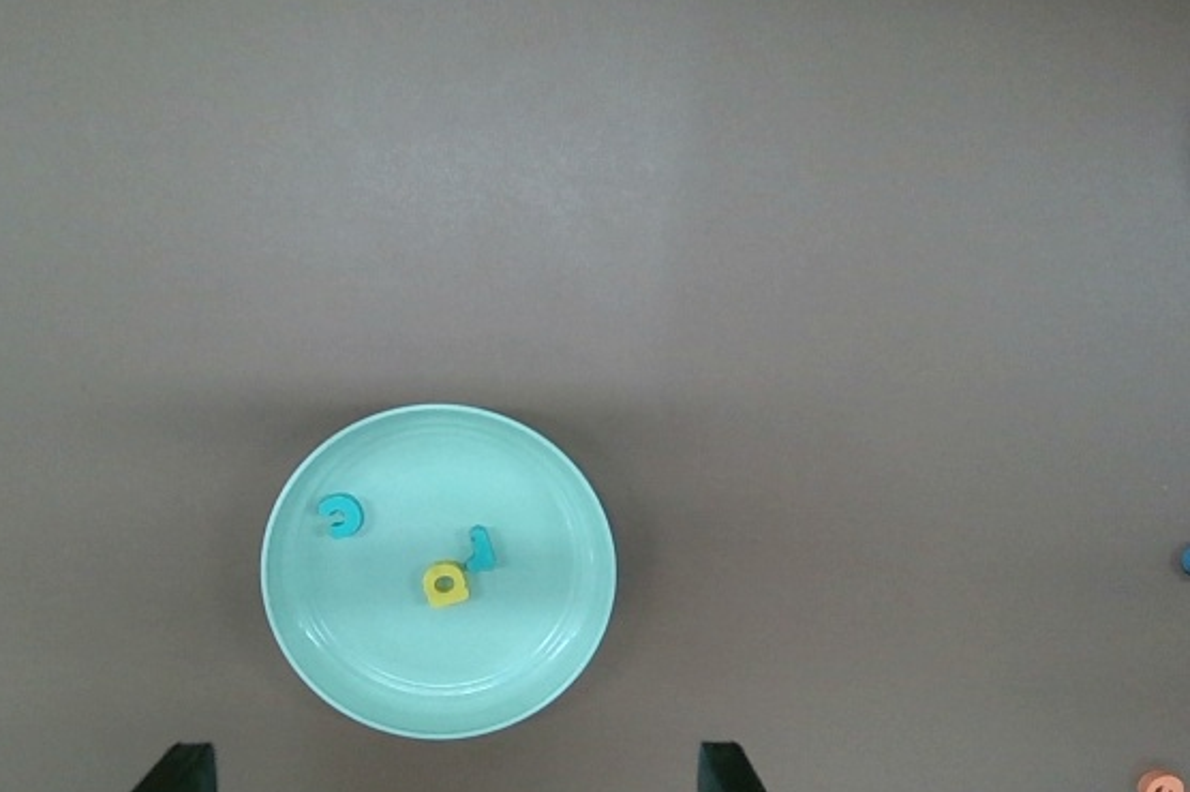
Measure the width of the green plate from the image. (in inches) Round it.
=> I'd estimate 8 inches.
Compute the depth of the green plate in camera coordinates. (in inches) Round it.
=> Maybe 19 inches.
